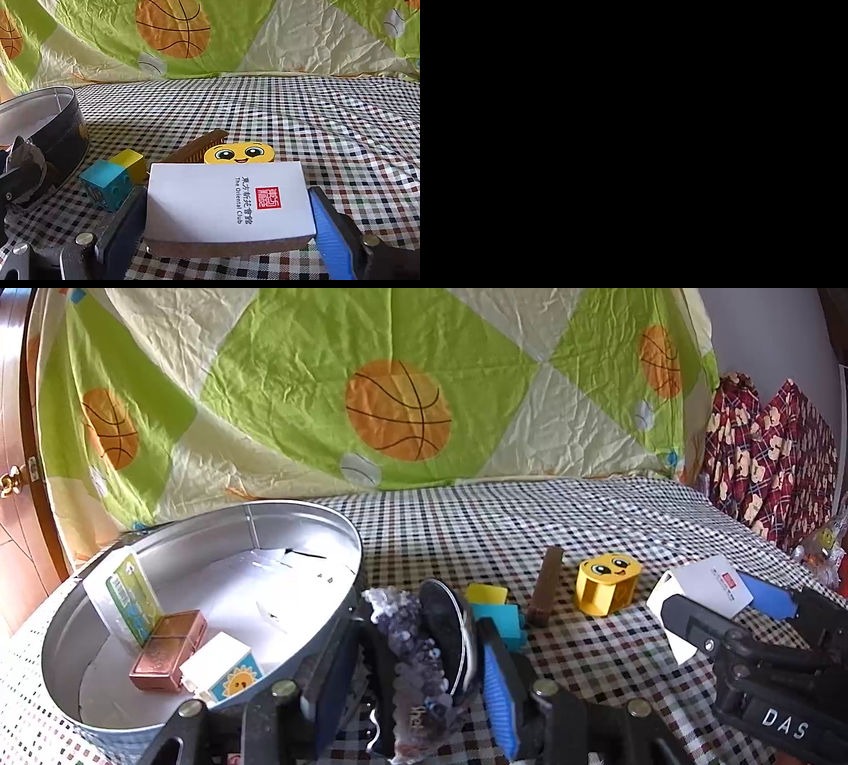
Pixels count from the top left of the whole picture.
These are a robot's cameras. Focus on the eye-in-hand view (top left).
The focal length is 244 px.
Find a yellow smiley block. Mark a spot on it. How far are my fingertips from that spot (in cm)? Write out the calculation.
Where the fingertips would meet: at (228, 191), depth ≈ 12.9 cm
Yellow smiley block: at (239, 154), depth ≈ 21.1 cm
Forward = object depth - fingertip depth = 21.1 - 12.9 = 8.2 cm
Right of the fingertips ≈ 1.1 cm
Down from the fingertips ≈ -1.1 cm
Total distance = sqrt(forward^2 + right^2 + down^2) = sqrt(8.2^2 + 1.1^2 + (-1.1)^2) = 8.3 cm
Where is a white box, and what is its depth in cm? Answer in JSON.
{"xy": [229, 200], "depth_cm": 10.4}
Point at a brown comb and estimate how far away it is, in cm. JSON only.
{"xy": [196, 150], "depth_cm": 23.5}
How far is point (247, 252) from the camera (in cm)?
9.8
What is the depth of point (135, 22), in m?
0.449
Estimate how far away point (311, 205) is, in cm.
10.2
